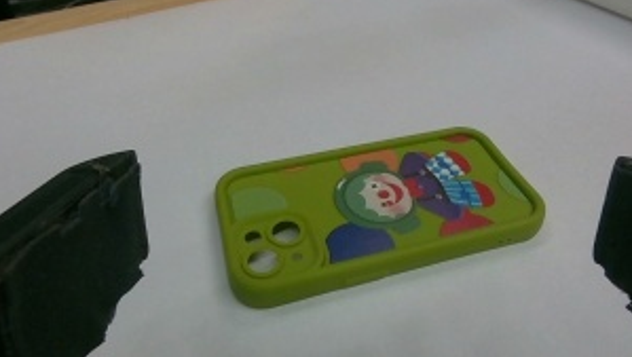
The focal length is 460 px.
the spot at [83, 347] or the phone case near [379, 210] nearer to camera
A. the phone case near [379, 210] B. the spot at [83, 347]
B.
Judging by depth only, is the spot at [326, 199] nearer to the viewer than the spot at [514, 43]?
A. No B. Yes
B.
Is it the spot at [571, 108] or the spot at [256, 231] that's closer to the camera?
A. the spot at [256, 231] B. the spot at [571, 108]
A.
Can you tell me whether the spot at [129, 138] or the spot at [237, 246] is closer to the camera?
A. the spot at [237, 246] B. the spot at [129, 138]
A.
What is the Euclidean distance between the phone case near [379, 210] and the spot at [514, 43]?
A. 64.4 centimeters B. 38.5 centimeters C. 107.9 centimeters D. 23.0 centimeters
D.
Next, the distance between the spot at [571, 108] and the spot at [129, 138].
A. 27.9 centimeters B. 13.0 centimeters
A.
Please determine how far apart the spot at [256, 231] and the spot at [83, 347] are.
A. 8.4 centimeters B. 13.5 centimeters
B.
